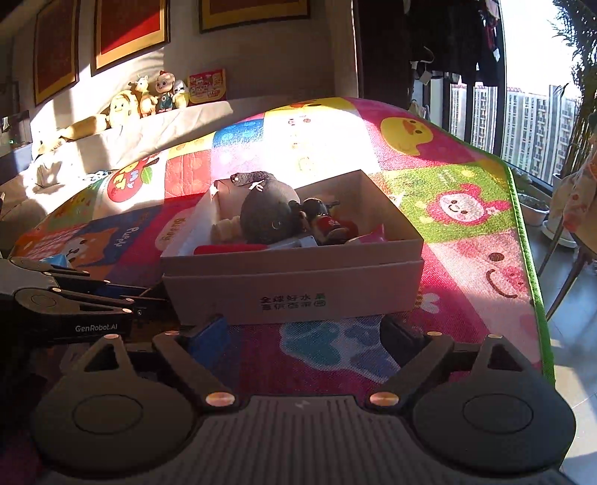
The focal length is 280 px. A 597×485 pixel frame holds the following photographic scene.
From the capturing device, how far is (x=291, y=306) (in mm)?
207

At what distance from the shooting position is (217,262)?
18.9cm

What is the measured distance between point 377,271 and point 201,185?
1.272ft

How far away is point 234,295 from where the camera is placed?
0.662ft

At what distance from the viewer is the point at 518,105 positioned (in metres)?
1.78

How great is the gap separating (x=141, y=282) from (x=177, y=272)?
4.74 inches

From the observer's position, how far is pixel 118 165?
144.9 centimetres

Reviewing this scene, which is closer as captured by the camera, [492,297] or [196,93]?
[492,297]

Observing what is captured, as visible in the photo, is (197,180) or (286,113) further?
(286,113)

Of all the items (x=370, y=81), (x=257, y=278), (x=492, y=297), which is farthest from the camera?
(x=370, y=81)

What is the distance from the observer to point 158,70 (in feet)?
4.45

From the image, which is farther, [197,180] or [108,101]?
[108,101]

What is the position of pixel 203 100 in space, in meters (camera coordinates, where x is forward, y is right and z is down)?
(1.448, -0.612, -0.929)

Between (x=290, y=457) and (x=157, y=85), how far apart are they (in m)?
1.95

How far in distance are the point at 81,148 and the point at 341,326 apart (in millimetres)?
2134

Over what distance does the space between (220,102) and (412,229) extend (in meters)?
1.48

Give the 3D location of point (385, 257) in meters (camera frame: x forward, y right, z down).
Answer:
(0.189, 0.058, 0.004)

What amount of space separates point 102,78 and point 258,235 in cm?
218.9

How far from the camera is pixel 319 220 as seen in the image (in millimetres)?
264

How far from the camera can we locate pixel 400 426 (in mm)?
45

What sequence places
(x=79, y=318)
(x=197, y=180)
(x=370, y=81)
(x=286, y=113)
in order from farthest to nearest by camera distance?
(x=370, y=81) > (x=286, y=113) > (x=197, y=180) > (x=79, y=318)

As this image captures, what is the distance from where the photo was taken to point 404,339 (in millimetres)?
103

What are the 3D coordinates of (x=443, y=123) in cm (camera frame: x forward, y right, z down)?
(330.9, 201.4, -183.4)
